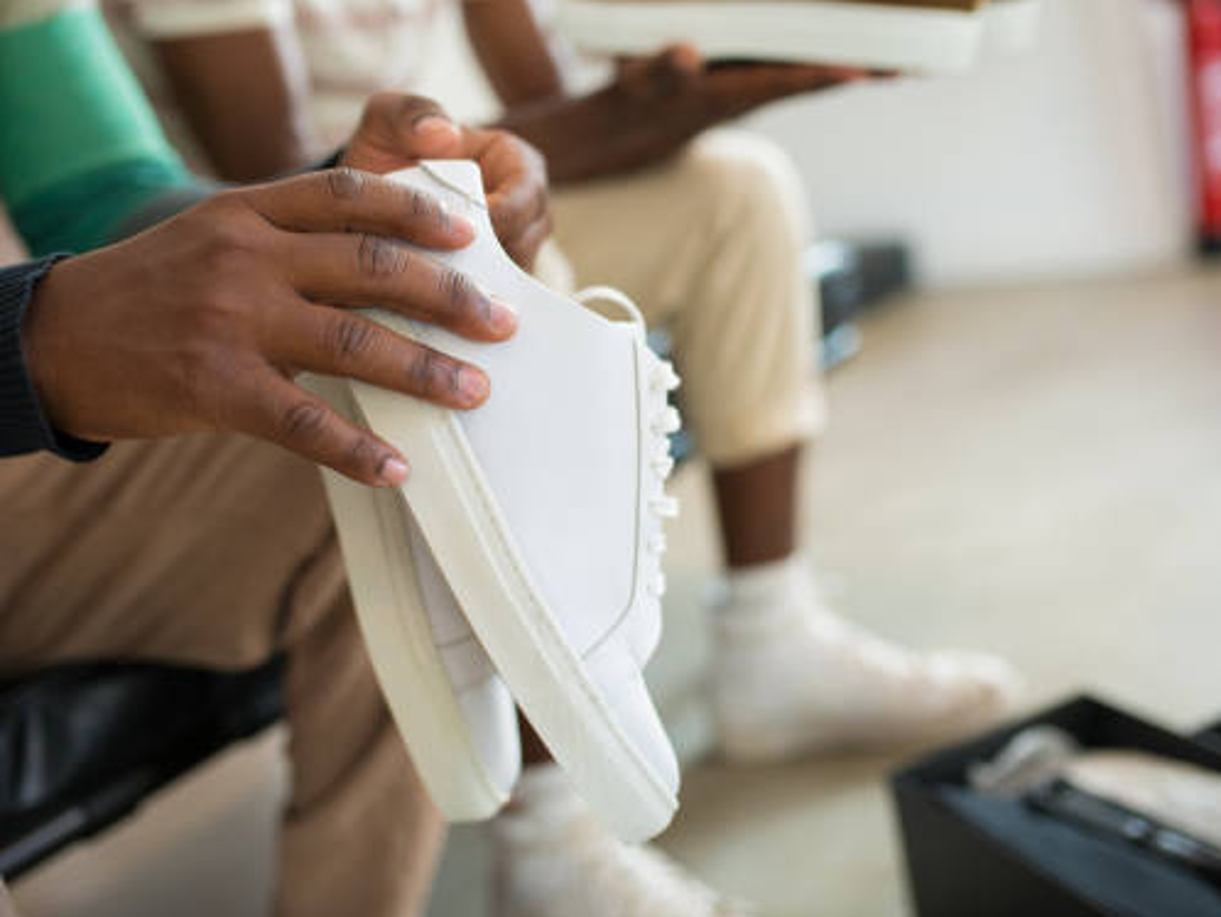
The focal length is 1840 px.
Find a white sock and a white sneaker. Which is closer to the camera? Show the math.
White sock: at (832, 675), depth ≈ 133.3 cm
White sneaker: at (552, 516), depth ≈ 77.5 cm
Comparison: 77.5 < 133.3
Answer: white sneaker
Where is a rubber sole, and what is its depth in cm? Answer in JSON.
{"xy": [518, 614], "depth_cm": 74.8}
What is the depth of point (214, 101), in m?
1.36
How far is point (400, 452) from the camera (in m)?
0.73
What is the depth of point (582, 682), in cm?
75.5
